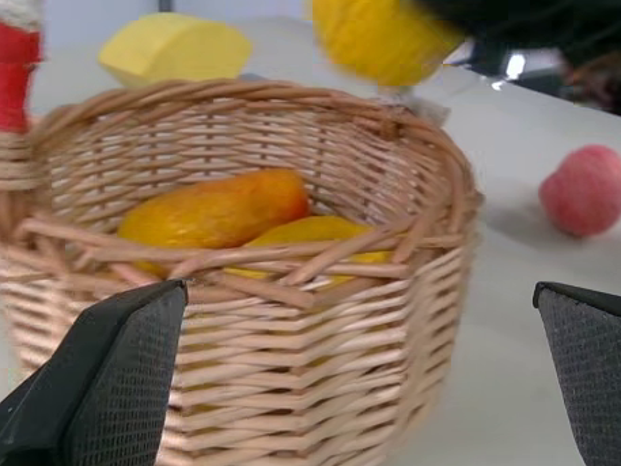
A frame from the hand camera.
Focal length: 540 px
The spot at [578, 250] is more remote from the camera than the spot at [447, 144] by 13.5 cm.
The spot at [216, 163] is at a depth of 31.6 cm.
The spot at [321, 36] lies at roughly 14.5 cm from the camera.
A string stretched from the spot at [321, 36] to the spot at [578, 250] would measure 29.9 cm.
